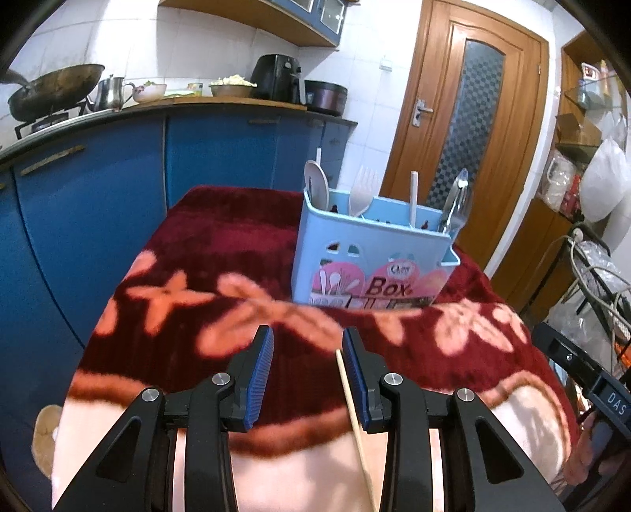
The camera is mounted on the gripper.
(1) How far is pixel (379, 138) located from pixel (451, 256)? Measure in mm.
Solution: around 1350 mm
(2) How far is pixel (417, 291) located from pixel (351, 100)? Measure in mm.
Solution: around 1493 mm
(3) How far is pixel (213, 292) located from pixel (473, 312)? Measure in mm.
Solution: around 340 mm
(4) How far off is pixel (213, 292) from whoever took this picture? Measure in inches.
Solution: around 10.4 in
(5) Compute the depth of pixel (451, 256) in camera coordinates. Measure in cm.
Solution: around 26.8 cm
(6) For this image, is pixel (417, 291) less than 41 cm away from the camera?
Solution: yes
